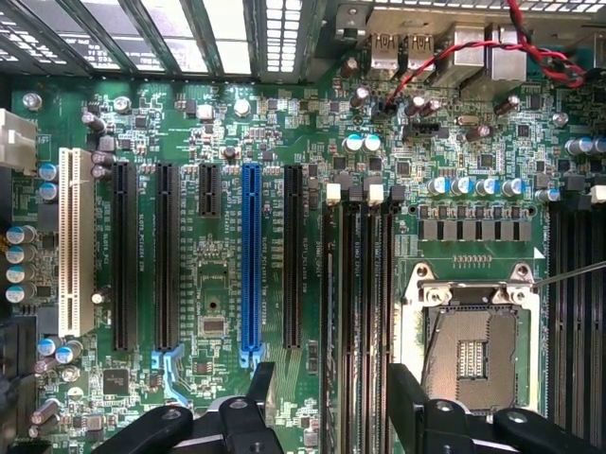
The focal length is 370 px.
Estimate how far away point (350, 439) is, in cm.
18.9
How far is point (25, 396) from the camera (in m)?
0.17
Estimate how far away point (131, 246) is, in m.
0.18
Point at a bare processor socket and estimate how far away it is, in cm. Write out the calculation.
Pixel: (472, 354)
Opposite edges: (466, 280), (466, 406)
Size in the image = 406 - 280 = 126 px
True size: about 6.7 cm
Depth = focal length * true size / size in the image = 370 * 6.7 / 126 = 19.7 cm
